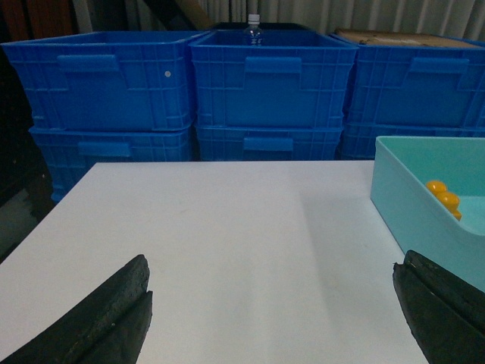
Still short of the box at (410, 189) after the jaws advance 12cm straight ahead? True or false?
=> True
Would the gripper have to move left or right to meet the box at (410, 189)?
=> right
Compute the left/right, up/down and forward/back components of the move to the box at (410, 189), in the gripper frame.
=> Right: 18.2cm, then down: 11.7cm, then forward: 23.9cm
